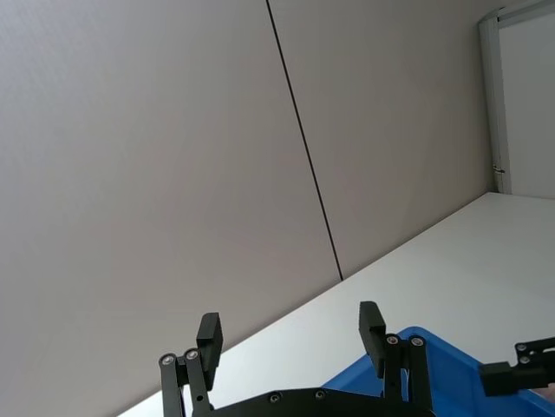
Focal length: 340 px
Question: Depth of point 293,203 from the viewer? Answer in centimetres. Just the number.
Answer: 54.4

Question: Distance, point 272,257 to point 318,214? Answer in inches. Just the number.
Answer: 4.2

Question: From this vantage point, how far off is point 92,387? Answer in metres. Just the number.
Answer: 0.435

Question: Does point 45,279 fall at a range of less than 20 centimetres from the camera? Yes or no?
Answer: No.

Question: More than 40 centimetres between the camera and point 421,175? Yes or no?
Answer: Yes.

